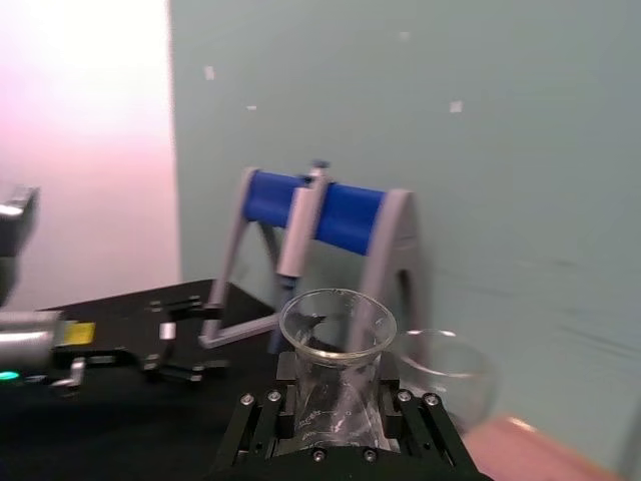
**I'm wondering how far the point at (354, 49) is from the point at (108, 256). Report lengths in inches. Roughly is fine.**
33 in.

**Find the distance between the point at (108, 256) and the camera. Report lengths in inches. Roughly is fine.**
41 in.

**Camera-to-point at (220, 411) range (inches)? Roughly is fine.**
18 in.

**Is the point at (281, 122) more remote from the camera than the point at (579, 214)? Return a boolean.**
True

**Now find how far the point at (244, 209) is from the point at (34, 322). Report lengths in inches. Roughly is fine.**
12 in.

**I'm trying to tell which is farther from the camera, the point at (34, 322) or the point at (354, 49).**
The point at (354, 49).

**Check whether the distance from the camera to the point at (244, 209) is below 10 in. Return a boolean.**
False

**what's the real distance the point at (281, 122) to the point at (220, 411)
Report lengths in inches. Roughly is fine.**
18 in.

